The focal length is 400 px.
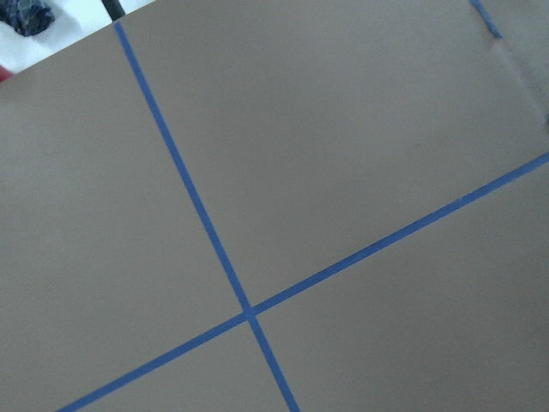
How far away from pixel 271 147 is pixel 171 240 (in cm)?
15.8

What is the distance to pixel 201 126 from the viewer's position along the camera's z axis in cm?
47.5

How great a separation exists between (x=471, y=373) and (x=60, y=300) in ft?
1.512

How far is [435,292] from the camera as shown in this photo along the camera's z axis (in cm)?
43.3

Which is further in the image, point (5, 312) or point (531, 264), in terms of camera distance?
point (5, 312)

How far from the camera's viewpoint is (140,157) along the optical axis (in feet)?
1.558

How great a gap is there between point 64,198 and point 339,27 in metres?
0.386

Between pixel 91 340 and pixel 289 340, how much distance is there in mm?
224

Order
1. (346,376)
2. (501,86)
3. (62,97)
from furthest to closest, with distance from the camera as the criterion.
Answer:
(62,97) → (501,86) → (346,376)

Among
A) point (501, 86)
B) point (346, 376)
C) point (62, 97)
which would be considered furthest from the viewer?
point (62, 97)

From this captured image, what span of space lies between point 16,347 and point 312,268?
351mm

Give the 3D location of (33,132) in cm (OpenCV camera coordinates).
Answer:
(-29.7, -9.3, 48.8)

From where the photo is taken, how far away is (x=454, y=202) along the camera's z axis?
0.444 m

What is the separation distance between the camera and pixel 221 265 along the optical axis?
1.482 ft

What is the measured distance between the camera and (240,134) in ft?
1.544

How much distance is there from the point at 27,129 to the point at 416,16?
490mm

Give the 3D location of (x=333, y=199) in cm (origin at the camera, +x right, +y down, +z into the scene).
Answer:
(6.6, -1.0, 45.3)

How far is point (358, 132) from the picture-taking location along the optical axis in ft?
1.513

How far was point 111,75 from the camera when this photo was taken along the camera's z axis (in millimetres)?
491

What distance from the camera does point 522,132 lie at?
0.449 m

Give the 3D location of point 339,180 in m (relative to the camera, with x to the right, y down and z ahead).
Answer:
(0.073, -0.032, 0.456)

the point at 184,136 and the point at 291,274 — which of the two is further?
the point at 184,136
